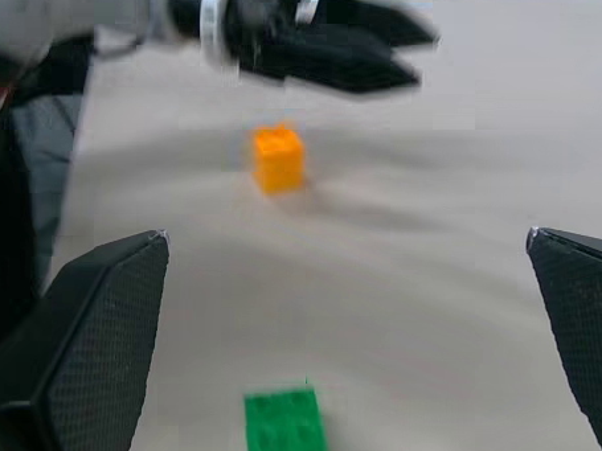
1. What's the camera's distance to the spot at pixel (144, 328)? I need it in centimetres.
The spot at pixel (144, 328) sits 8.7 centimetres from the camera.
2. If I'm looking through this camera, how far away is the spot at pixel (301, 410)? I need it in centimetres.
Seen from the camera, the spot at pixel (301, 410) lies at a depth of 21.0 centimetres.
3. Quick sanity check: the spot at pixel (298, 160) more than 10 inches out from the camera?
Yep.
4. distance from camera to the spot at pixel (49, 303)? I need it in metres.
Relative to the camera, the spot at pixel (49, 303) sits at a depth of 0.069 metres.
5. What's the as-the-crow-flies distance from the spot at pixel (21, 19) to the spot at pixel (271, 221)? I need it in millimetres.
A straight line from the spot at pixel (21, 19) to the spot at pixel (271, 221) would be 187 millimetres long.
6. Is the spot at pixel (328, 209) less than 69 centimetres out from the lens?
Yep.
